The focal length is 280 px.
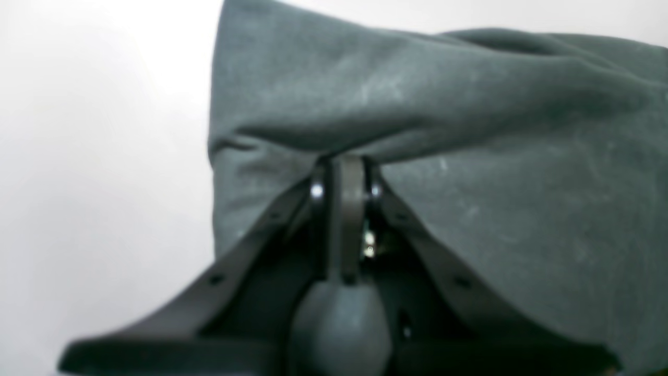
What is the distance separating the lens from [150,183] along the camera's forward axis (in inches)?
4.37

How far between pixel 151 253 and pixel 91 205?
0.028 metres

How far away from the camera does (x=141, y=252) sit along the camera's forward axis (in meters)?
0.111

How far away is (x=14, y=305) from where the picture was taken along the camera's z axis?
10.5 cm

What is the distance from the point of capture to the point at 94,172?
0.108 m

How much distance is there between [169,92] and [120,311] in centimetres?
8.9

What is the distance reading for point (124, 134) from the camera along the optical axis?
0.109 metres

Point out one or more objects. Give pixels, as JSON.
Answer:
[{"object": "t-shirt", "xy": [469, 130]}]

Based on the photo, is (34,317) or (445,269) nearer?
(445,269)

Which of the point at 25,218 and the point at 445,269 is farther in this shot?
the point at 25,218

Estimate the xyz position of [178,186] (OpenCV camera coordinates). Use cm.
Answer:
(-6.4, -0.2, 11.3)

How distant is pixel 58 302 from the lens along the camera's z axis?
107 mm

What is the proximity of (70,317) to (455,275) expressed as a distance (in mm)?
142

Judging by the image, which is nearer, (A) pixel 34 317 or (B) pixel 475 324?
(B) pixel 475 324

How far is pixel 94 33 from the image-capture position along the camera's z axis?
0.107 meters

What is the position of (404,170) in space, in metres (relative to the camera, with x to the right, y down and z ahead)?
(0.029, -0.009, 0.126)

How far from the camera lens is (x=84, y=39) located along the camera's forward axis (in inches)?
4.20

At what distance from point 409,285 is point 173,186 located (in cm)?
9.7
